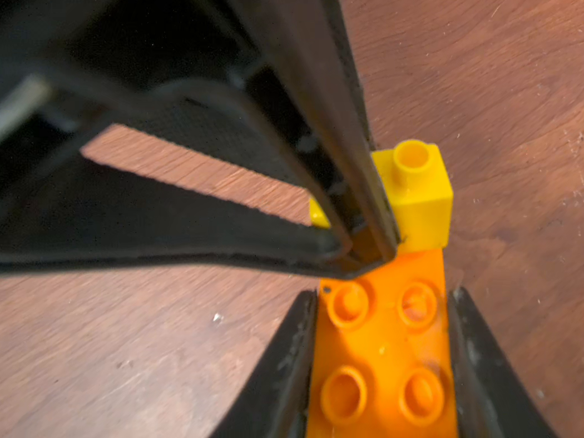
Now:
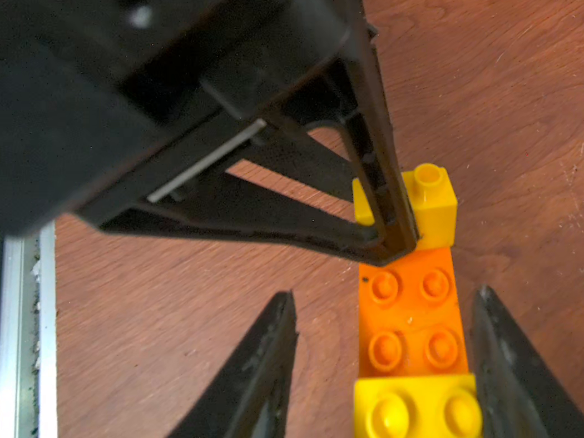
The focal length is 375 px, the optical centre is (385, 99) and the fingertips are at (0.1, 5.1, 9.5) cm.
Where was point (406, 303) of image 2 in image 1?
[378, 327]
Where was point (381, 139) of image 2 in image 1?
[319, 110]
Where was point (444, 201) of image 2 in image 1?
[434, 192]
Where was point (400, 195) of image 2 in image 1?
[368, 190]
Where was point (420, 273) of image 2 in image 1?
[400, 286]
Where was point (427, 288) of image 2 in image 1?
[408, 308]
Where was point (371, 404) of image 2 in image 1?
out of view
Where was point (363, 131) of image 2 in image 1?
[285, 100]
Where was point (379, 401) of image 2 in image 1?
out of view
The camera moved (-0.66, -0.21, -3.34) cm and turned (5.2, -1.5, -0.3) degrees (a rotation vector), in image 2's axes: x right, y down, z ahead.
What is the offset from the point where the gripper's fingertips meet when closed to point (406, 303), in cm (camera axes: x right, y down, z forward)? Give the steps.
Same point in image 1: (378, 327)
Lens distortion: small
Without the rotation = (378, 327) rotated by (-5.2, 1.5, 0.3) degrees = (386, 376)
Parallax in y = 376 - 303 = 73 px
Pixels from centre = 376 - 99 = 277 px
Depth = (focal length × move down - pixels from centre × move ahead) / parallax = (375 × (-0.21) - 277 × (-3.34)) / 73 = (-78.75 - (-925.18)) / 73 = 846.43 / 73 = 11.6 cm
Right of the camera ≈ 0.6 cm
Down from the camera ≈ 5.9 cm
Offset = (right, down, depth) - fingertips = (0.6, 5.9, 11.6) - (0.1, 5.1, 9.5) = (0.5, 0.8, 2.1) cm
Would the fingertips close on that exact spot? maybe
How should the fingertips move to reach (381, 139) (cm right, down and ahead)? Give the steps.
Same point in image 1: (319, 110)
Lens distortion: small
Without the rotation = (319, 110) rotated by (-5.2, 1.5, 0.3) degrees = (329, 144)
Parallax in x = 329 - 381 = -52 px
Pixels from centre = 329 - 385 = -56 px
Depth = (focal length × move right - pixels from centre × move ahead) / parallax = (375 × (-0.66) - (-56) × (-3.34)) / (-52) = (-247.5 - 187.04) / (-52) = -434.54 / (-52) = 8.4 cm
Right of the camera = (x - centre x) × depth / focal length = (381 - 385) × 8.4 / 375 = -0.1 cm
Down from the camera = (y - centre y) × depth / focal length = (139 - 99) × 8.4 / 375 = 0.9 cm
Offset = (right, down, depth) - fingertips = (-0.1, 0.9, 8.4) - (0.1, 5.1, 9.5) = (-0.2, -4.2, -1.1) cm
Would the fingertips close on that exact spot? no
